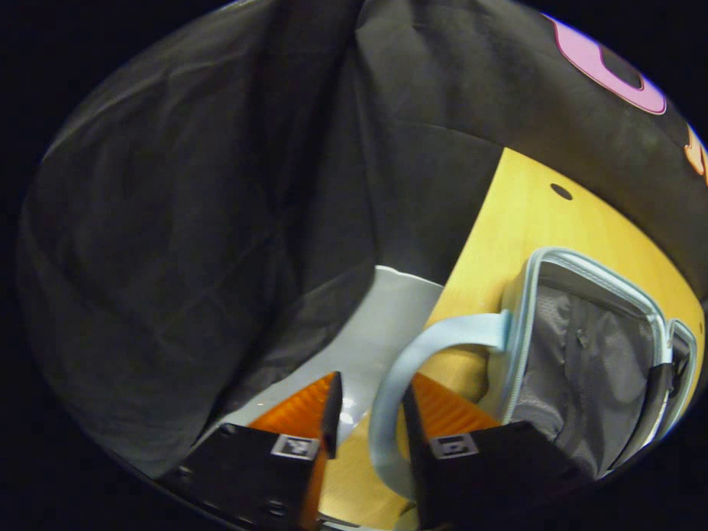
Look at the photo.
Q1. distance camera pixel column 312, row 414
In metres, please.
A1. 0.085m

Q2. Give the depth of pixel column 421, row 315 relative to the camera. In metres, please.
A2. 0.818m

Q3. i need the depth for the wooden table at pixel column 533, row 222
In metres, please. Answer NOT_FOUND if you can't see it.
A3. 0.263m

